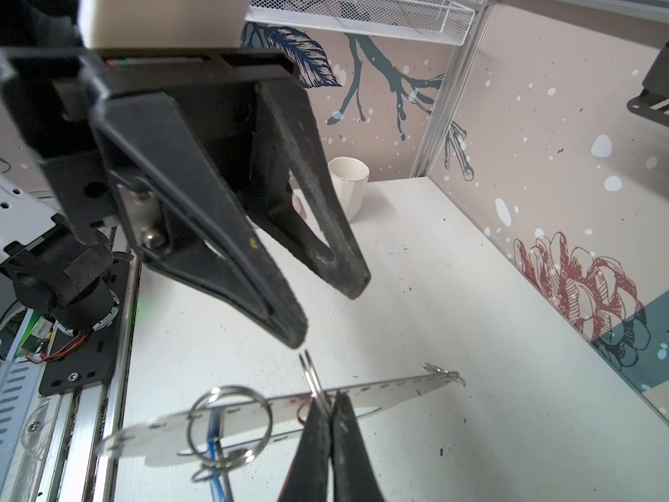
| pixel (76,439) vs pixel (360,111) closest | Pixel (76,439). |
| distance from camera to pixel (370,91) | 66 centimeters. |
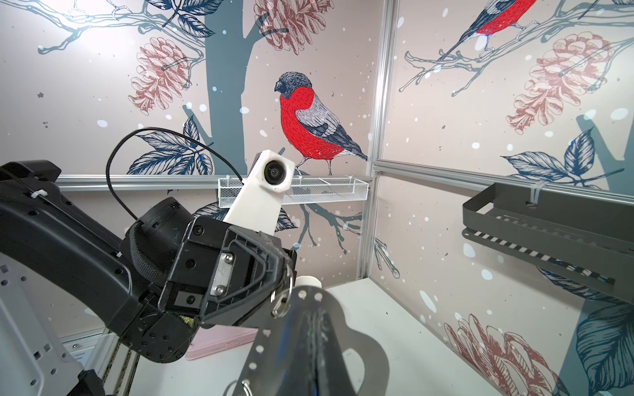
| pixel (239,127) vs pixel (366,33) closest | Pixel (239,127). |
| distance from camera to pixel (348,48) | 72 centimeters. |
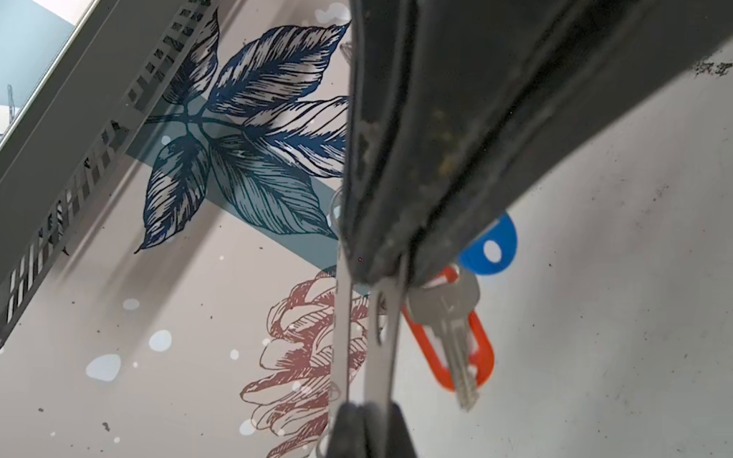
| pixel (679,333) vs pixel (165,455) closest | Pixel (679,333). |
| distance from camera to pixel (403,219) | 7 centimeters. |
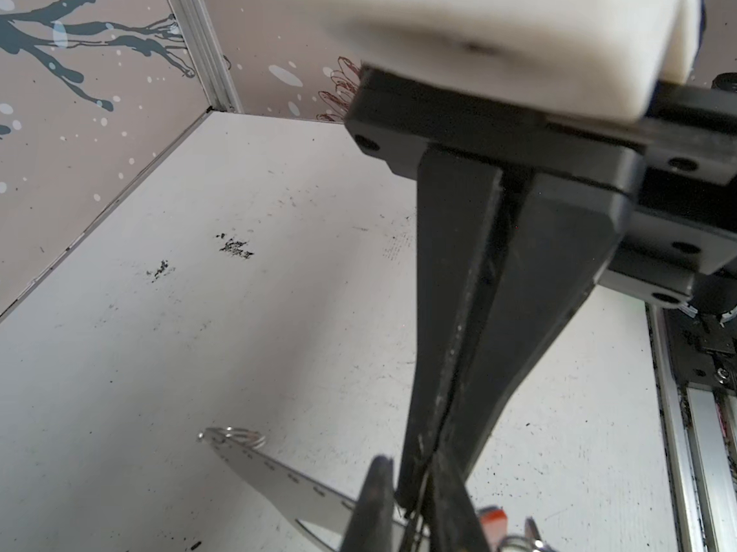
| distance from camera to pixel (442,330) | 10 centimeters. |
